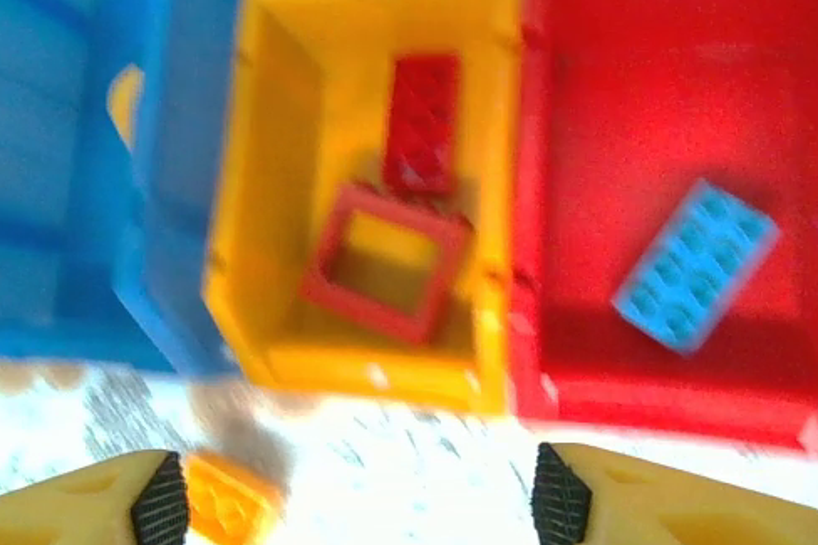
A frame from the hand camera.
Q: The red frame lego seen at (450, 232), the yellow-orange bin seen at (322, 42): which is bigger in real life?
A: the yellow-orange bin
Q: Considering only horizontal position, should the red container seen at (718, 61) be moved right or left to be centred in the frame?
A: left
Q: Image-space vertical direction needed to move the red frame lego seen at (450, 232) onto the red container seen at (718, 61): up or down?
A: up
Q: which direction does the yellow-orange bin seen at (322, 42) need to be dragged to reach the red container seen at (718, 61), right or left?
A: right
